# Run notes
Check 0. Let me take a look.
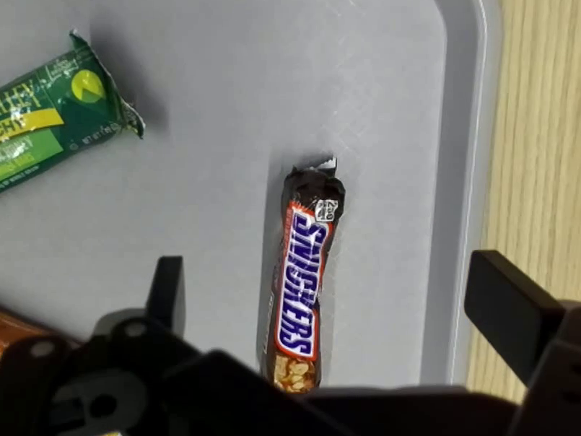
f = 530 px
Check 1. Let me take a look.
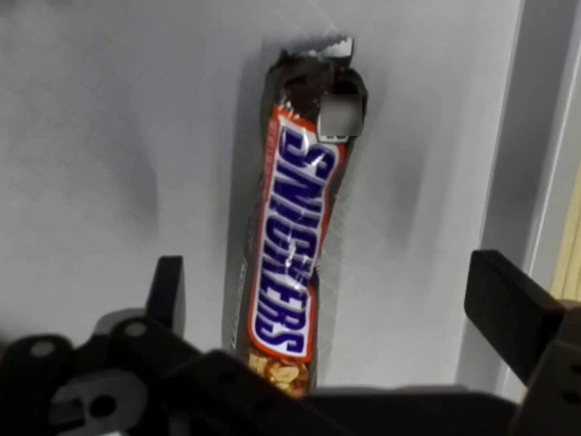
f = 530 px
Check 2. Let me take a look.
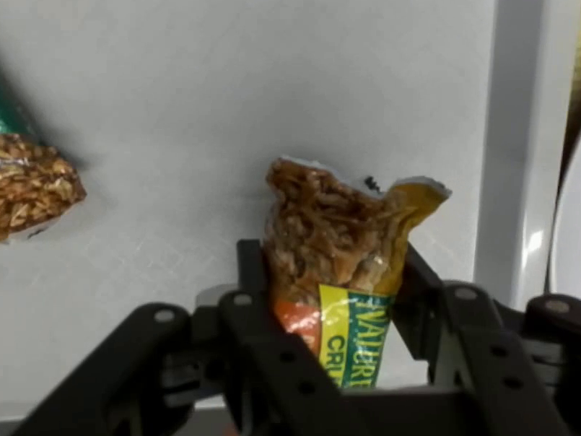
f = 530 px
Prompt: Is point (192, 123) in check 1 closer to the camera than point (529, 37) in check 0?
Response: yes

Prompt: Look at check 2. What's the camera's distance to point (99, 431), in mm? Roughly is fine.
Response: 84

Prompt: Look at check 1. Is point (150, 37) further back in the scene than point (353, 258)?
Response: no

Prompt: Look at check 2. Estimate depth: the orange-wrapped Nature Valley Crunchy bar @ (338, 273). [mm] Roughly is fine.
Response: 144

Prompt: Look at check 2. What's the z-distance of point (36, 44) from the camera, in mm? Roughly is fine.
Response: 177

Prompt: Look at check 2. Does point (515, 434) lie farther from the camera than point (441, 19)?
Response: no

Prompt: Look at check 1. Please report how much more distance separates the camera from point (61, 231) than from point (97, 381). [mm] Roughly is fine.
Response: 67

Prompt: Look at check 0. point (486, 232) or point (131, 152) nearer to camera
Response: point (131, 152)

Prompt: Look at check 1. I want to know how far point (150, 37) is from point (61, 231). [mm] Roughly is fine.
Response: 72

